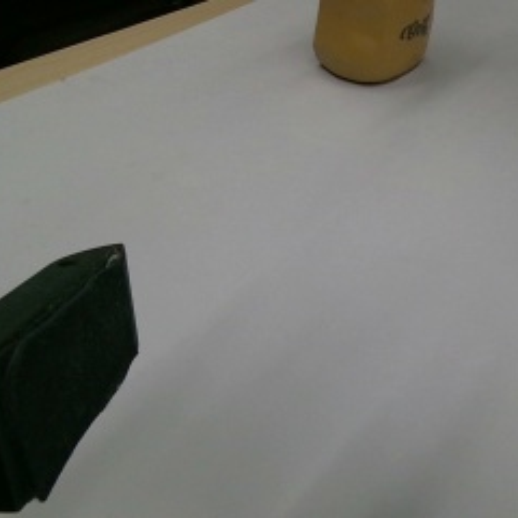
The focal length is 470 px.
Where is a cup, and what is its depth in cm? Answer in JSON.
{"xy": [374, 39], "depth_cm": 29.4}
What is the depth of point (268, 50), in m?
0.356
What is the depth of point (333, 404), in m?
0.160
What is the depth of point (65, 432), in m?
0.073
